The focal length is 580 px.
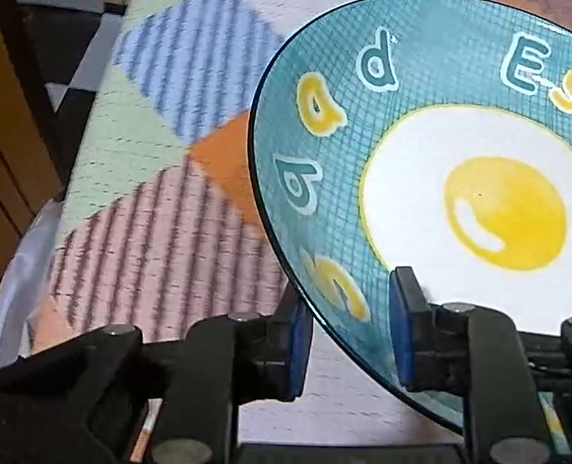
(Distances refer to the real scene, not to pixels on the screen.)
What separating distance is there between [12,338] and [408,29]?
0.55 metres

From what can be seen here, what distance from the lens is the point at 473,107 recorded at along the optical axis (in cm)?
21.2

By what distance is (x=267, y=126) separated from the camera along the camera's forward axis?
16.8 cm

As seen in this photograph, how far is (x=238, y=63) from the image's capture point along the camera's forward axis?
41.5cm

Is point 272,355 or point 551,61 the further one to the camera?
point 551,61

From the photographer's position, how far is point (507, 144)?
208 millimetres

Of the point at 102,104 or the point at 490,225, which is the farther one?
the point at 102,104

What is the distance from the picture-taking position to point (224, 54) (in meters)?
0.42

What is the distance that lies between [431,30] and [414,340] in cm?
14.7

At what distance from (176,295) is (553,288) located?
0.21 m

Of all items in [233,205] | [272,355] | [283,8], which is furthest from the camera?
[283,8]

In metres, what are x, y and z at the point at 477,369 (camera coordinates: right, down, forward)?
(0.028, 0.021, 0.083)

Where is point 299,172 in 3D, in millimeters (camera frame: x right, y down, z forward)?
(4, -18, 175)

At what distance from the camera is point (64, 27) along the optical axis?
1429 millimetres

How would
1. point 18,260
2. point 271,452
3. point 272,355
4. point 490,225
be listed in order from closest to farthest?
point 271,452, point 272,355, point 490,225, point 18,260

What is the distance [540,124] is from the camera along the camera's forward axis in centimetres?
21.4

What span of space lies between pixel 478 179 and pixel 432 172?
0.060 ft

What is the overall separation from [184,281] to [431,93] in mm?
183

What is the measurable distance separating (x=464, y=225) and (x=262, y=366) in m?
0.11

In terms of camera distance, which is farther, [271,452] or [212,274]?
[212,274]

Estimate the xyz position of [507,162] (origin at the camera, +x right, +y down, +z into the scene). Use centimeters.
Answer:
(8.3, -2.5, 20.4)

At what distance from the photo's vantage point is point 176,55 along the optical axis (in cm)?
41.2

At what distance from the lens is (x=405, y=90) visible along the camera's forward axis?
0.682 ft
